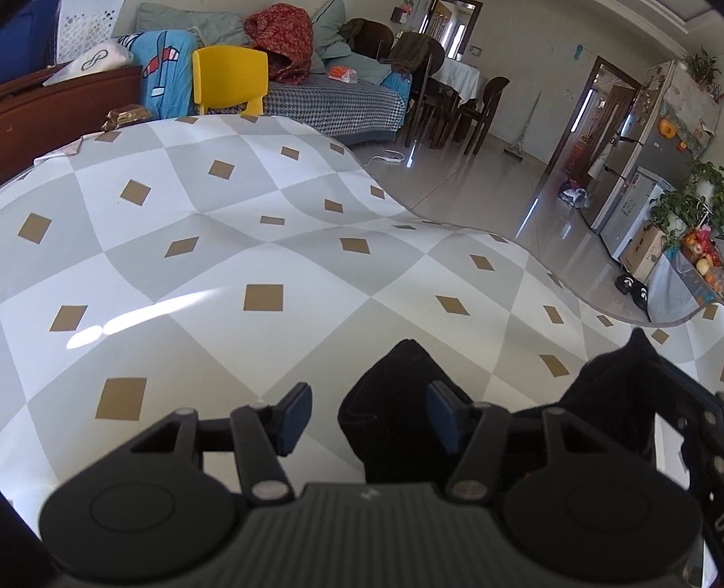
Is distance camera to the surface at (439, 123) smaller than 500 cm?
Answer:
yes
Give me the range from the camera to the surface at (301, 370). Reply in plain English.
Answer:
Looking through the camera, the surface at (301, 370) is about 30.8 cm away.
So is the surface at (478, 479) further from the camera than 11 cm, would you say?
Answer:
no
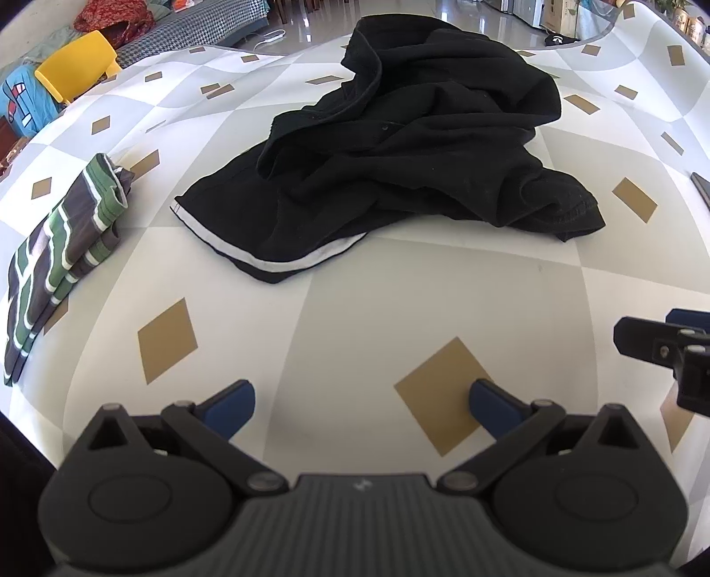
Is distance camera to the surface at (423, 96) smaller than 31 cm?
Answer:
yes
Give me the range from the camera to the surface at (459, 77). Reply in plain English.
Answer:
Looking through the camera, the surface at (459, 77) is about 17.4 cm away.
So is the surface at (294, 535) further from the camera than 3 cm, would you say?
Answer:
yes
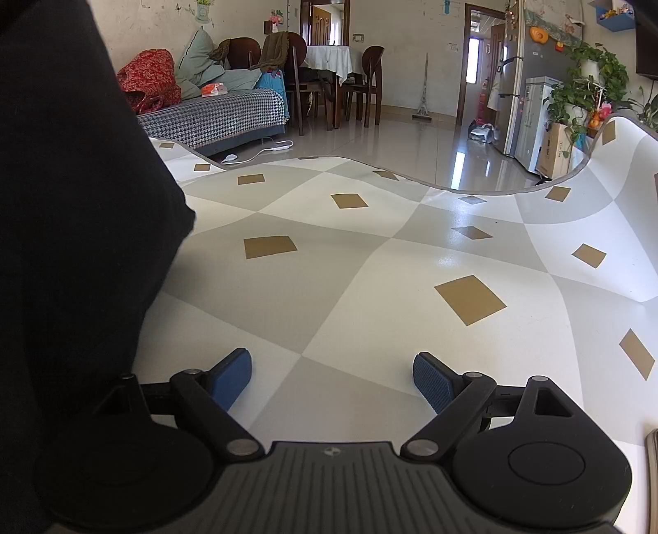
Is distance camera to the surface at (244, 337) smaller than 30 cm?
Answer:
yes
Give me the range from the camera to the surface at (436, 213). Reply in plain English.
Answer:
Looking through the camera, the surface at (436, 213) is about 42.9 cm away.
So is the surface at (431, 389) further from the camera than 20 cm, would you say?
Answer:
no
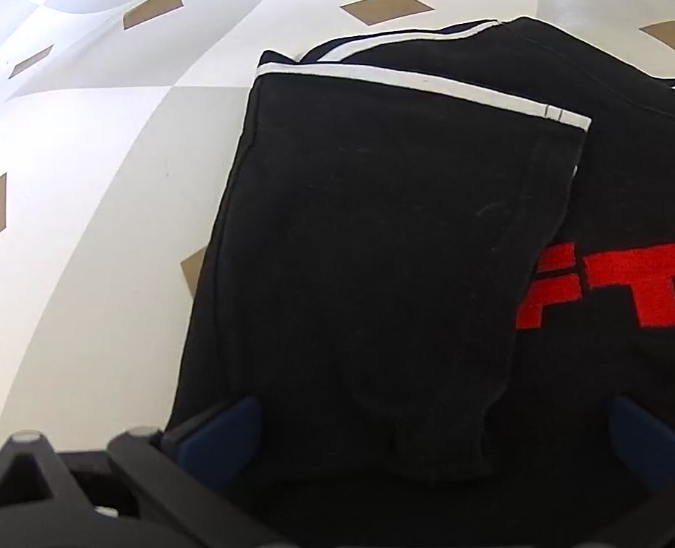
Is distance camera to the surface at (313, 63) smaller than 9 cm?
Answer:
no
Give me the range from the camera to the surface at (249, 365). Reply in plain English.
Answer:
Looking through the camera, the surface at (249, 365) is about 16.2 cm away.
So is the surface at (59, 91) further from the camera than 50 cm, would you say?
Answer:
no
